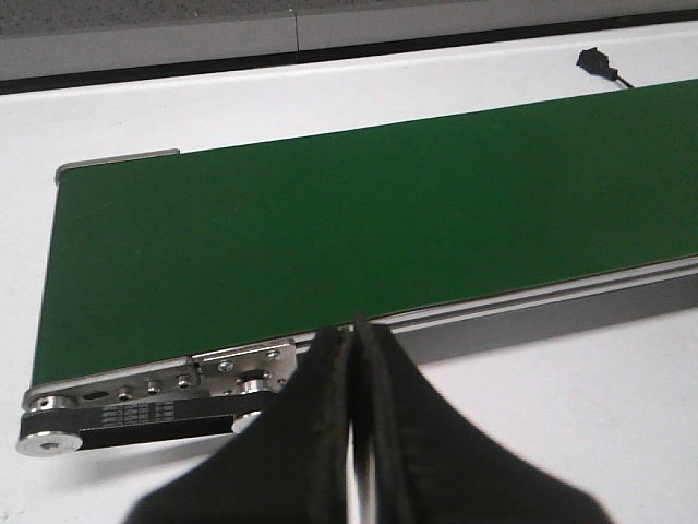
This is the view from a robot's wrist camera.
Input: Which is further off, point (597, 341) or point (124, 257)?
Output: point (597, 341)
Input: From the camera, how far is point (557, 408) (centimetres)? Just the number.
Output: 32.9
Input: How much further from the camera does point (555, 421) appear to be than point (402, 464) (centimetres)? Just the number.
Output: 25.8
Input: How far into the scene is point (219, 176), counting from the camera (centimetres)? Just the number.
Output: 34.8
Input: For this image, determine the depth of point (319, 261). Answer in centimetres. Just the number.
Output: 30.8
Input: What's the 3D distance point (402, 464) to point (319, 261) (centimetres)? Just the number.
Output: 24.4
